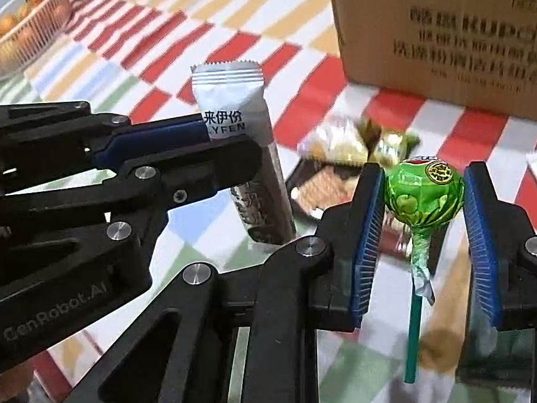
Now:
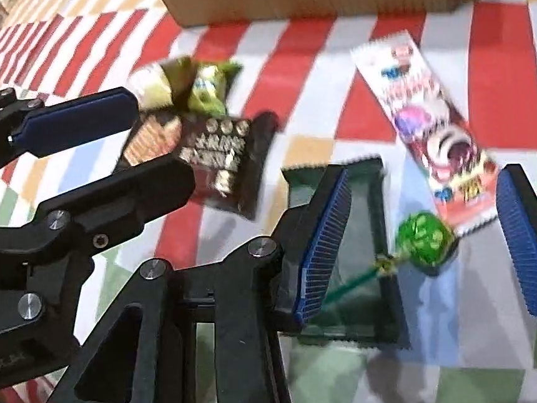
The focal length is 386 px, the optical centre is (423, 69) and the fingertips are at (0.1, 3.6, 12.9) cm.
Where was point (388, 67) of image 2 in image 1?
out of view
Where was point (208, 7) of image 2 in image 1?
[390, 74]
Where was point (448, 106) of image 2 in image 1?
out of view
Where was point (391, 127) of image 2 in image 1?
out of view
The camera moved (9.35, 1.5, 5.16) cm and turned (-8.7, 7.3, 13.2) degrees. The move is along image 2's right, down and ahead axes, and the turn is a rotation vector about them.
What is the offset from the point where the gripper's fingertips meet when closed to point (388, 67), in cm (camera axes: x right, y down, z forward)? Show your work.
Same point in image 1: out of view, so can't triangulate
Depth ≈ 22.7 cm
Right of the camera = (x − centre x) × depth ÷ focal length = (388 − 423) × 22.7 ÷ 386 = -2.1 cm
Down from the camera = (y − centre y) × depth ÷ focal length = (67 − 69) × 22.7 ÷ 386 = -0.1 cm
From the fingertips = (right, down, depth) − fingertips = (-2.1, -0.1, 22.7) − (0.1, 3.6, 12.9) = (-2.2, -3.7, 9.8) cm
Between the fingers? no
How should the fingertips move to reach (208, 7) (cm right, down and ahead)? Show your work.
Same point in image 1: (390, 74)
Lens distortion: too large to triangulate
Depth ≈ 26.2 cm
Right of the camera ≈ -16.5 cm
Down from the camera ≈ -4.8 cm
From the fingertips = (right, down, depth) − fingertips = (-16.5, -4.8, 26.2) − (0.1, 3.6, 12.9) = (-16.6, -8.4, 13.3) cm
Between the fingers? no
